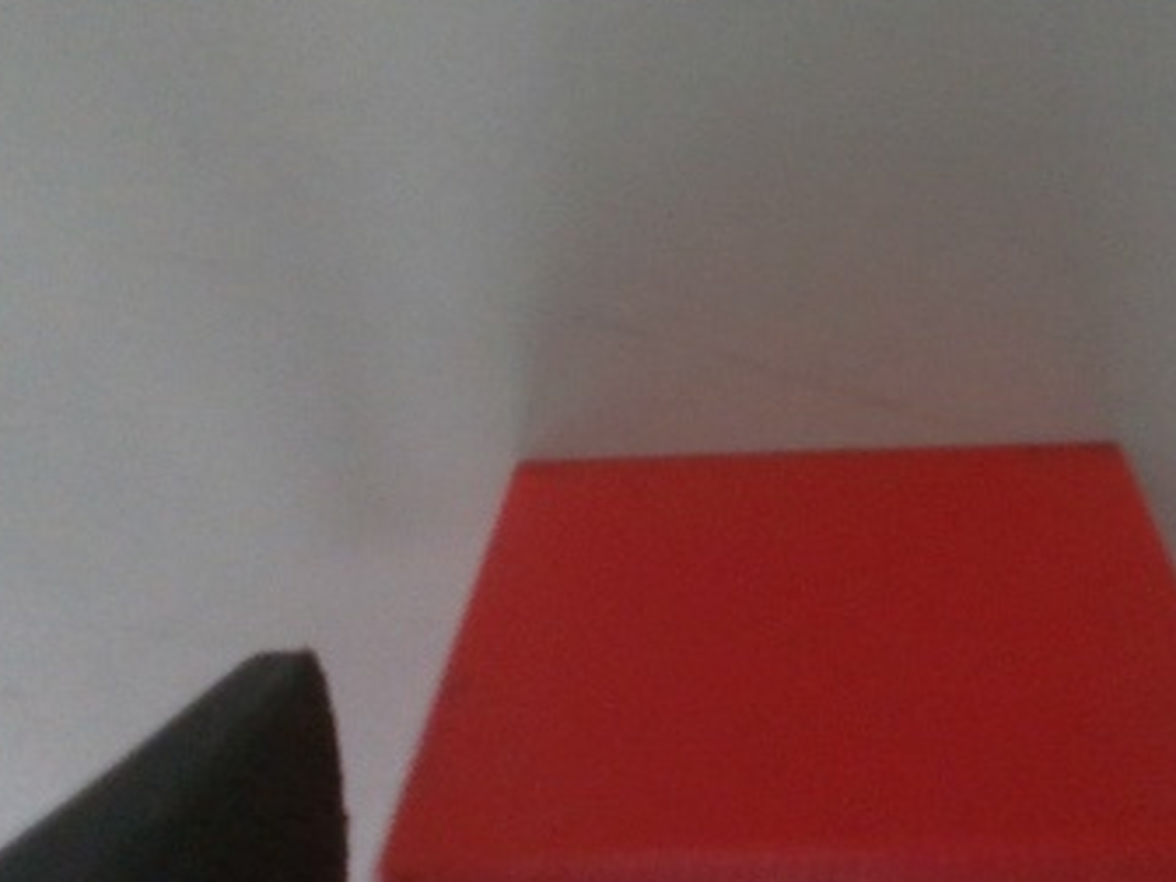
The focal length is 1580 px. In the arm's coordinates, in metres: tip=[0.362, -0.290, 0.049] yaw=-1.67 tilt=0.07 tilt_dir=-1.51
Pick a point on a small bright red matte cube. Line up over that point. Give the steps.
Small bright red matte cube: pixel (838, 750)
Where the gripper would land: (839, 767)
Offset right in the picture ≈ -0.002 m
Offset up in the picture ≈ 0.008 m
Picture right, in the arm's axes = (cos(yaw), sin(yaw)) = (cos(-1.67), sin(-1.67)) = (-0.099, -0.995)
Picture up, in the arm's axes = (-sin(yaw), cos(yaw)) = (0.995, -0.099)
Move = offset right × picture right + offset up × picture up = -0.002 × (-0.099, -0.995) + 0.008 × (0.995, -0.099) = (0.008, 0.001) m
Target = tip + move = (0.362, -0.290) + (0.008, 0.001) = (0.370, -0.289) m
Distance to move = √(0.008² + 0.001²) = 0.008 m
Lined up before the move (within 0.02 m)? 0.008 < 0.02, so yes
